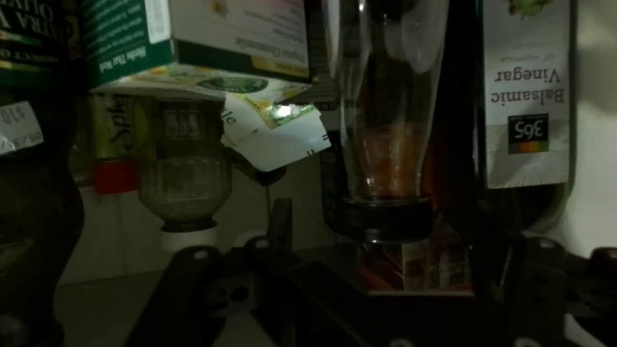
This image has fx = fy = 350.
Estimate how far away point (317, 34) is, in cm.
18.0
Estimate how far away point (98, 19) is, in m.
0.139
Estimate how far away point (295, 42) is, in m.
0.166
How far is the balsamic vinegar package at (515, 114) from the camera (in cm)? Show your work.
Real size ≈ 4.5 cm
Endpoints: (483, 114), (570, 115)
Size in pixels = √((570 - 483)² + (115 - 114)²) = 87 px
Distance = focal length × real size / size in pixels = 350 × 4.5 / 87 = 18.1 cm
